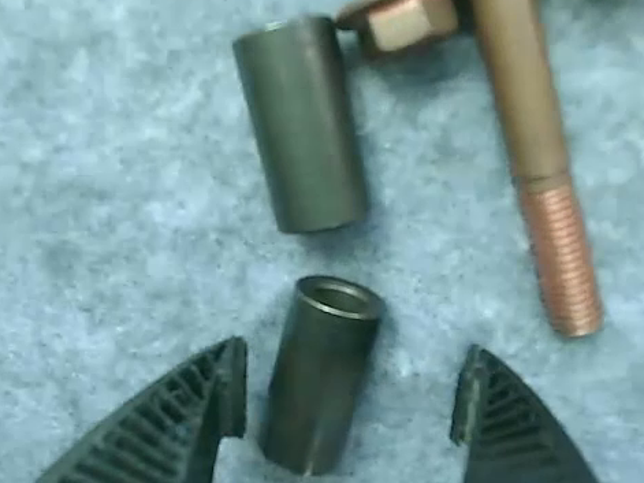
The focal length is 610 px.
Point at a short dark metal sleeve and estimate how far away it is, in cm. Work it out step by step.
Location: (290, 63)
Edges: (280, 24), (330, 227)
Size in the image = √((330 − 280)² + (227 − 24)²) = 209 px
Real size ≈ 3.3 cm
Depth = focal length × real size / size in the image = 610 × 3.3 / 209 = 9.6 cm
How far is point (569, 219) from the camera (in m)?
0.100
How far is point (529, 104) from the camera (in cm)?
9.5
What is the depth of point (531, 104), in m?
0.095
